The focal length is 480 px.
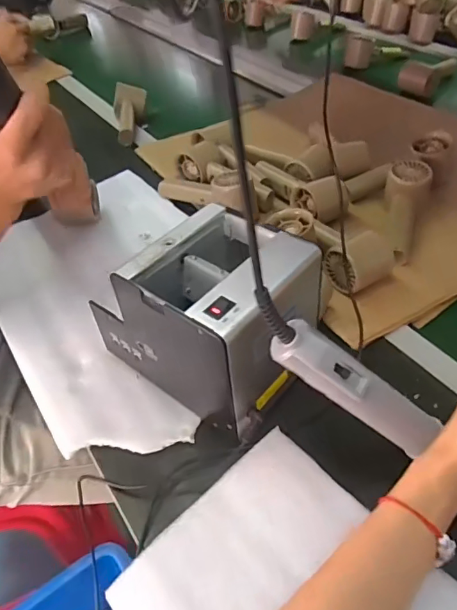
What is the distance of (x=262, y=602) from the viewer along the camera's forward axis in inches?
13.39

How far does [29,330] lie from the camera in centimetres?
54.3

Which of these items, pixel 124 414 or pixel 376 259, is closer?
pixel 124 414

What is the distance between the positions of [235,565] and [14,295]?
40.9 cm

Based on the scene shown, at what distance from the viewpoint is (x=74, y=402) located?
0.471 metres

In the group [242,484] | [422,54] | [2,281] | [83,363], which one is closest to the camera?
[242,484]

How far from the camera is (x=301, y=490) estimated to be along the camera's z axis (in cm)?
39.6

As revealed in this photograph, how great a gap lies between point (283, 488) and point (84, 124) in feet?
2.572

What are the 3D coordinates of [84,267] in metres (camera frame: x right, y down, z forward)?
(-0.187, -0.048, 0.626)

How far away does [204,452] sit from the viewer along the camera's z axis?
1.447 ft

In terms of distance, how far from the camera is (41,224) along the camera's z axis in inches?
26.65

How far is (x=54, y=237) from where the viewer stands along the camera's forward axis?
663 millimetres

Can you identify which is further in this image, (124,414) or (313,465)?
(124,414)

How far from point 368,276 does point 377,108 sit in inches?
18.10

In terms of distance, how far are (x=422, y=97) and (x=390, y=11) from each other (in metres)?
0.369

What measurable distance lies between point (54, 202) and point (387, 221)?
0.422 meters

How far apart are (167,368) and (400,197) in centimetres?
37.4

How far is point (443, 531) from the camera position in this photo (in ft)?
1.038

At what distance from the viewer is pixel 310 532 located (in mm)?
373

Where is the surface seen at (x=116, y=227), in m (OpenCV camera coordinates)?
(-0.155, -0.107, 0.667)

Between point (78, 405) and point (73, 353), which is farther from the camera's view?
point (73, 353)

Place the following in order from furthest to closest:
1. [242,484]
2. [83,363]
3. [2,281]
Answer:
[2,281]
[83,363]
[242,484]

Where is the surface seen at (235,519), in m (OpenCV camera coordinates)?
(0.006, 0.169, 0.380)
